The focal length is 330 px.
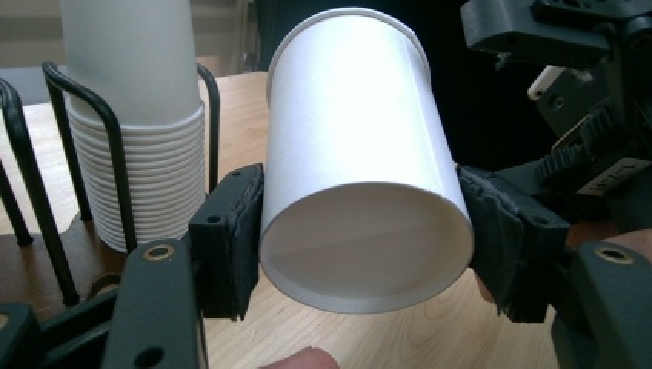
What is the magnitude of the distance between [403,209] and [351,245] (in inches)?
0.68

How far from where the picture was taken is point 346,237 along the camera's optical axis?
3.38 inches

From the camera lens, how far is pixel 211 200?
81mm

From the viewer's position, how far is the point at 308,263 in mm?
90

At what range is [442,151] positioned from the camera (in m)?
0.087

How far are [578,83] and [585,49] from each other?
7.4 cm

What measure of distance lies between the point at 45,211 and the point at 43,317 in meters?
0.069

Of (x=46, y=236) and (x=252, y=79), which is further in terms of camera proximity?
(x=252, y=79)

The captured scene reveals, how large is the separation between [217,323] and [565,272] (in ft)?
0.663

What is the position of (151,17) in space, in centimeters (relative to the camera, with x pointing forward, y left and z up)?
(16.2, 8.5, 8.2)

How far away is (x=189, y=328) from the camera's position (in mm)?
51

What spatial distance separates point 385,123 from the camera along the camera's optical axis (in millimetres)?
82

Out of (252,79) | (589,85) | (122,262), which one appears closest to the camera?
(589,85)

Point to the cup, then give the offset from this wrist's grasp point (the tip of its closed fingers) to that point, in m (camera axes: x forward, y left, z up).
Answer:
(362, 185), offset (-0.040, 0.002, 0.007)

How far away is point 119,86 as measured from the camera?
6.64 inches

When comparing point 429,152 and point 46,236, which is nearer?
point 429,152

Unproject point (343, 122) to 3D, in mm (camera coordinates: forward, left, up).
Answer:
(83, -4, 16)

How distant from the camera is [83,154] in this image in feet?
0.637
